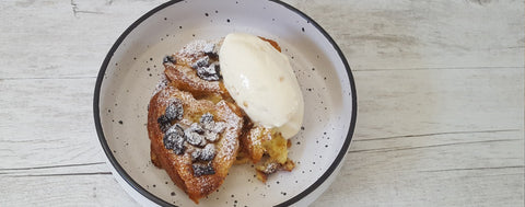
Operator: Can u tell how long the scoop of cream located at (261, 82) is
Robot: 82 millimeters
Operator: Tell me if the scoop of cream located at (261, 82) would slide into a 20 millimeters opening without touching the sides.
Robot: No
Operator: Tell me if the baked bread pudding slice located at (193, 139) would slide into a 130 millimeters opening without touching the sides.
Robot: Yes
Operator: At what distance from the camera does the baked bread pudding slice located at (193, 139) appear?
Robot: 492 millimeters
